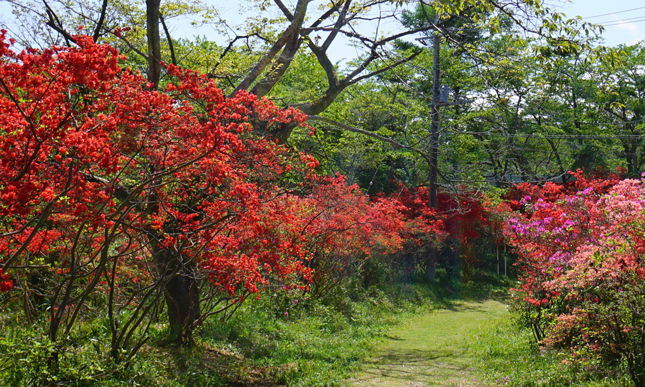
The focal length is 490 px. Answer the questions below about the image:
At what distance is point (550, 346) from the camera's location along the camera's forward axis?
7.11 metres

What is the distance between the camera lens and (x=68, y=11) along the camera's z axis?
397 inches

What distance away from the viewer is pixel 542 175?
2081 centimetres

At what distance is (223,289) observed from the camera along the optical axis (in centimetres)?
718

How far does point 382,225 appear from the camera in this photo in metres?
13.8

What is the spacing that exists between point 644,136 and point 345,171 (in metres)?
13.7

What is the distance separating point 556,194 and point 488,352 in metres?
12.6

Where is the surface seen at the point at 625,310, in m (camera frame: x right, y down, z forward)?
(3.31, 1.28, 5.30)

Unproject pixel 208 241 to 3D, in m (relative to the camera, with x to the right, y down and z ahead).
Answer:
(-1.26, 0.53, 5.36)

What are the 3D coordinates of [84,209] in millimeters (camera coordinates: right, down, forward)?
(-2002, 138, 4078)

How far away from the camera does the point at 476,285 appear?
63.3 feet

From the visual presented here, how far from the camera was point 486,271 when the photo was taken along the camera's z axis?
843 inches

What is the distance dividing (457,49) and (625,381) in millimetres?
4373

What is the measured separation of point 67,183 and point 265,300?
6503mm

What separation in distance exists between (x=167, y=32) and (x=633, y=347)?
7.91 meters

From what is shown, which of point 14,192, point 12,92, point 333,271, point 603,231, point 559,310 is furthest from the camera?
point 333,271

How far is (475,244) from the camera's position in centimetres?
2081

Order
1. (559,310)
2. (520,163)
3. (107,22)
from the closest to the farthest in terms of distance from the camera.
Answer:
(559,310)
(107,22)
(520,163)

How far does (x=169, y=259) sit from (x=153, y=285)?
101 cm

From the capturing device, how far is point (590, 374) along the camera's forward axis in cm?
570

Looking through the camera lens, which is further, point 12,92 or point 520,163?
point 520,163

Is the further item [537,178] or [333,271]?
[537,178]

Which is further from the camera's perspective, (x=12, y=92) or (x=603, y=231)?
(x=603, y=231)
